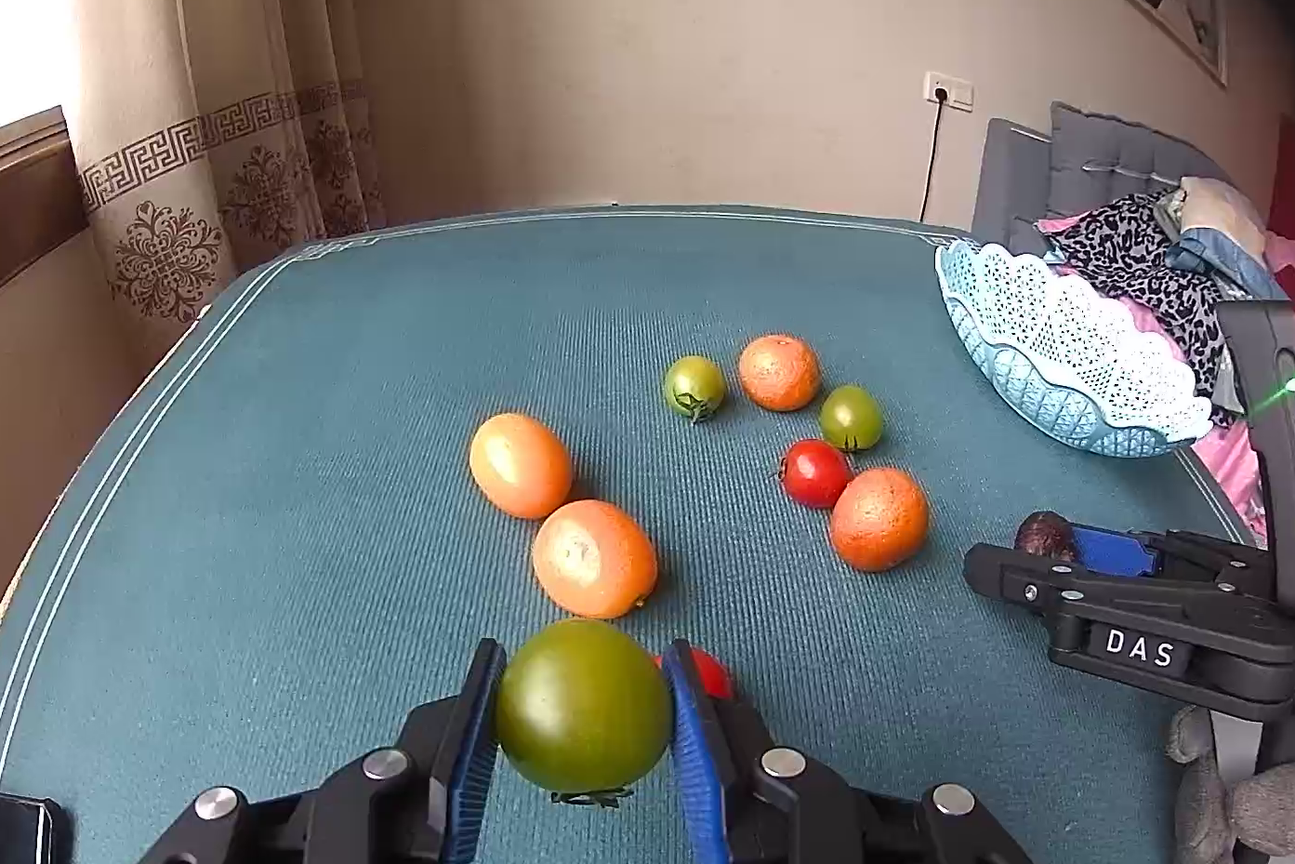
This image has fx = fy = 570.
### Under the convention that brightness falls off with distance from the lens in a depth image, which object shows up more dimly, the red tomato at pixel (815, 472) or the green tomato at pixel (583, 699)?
the red tomato

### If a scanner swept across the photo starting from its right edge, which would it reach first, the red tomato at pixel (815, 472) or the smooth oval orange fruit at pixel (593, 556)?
the red tomato

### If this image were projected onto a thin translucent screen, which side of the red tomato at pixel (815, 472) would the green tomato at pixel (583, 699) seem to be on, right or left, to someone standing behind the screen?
right

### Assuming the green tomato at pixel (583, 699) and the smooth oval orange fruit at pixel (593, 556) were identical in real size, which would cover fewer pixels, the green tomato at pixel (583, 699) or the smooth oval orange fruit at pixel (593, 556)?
the smooth oval orange fruit

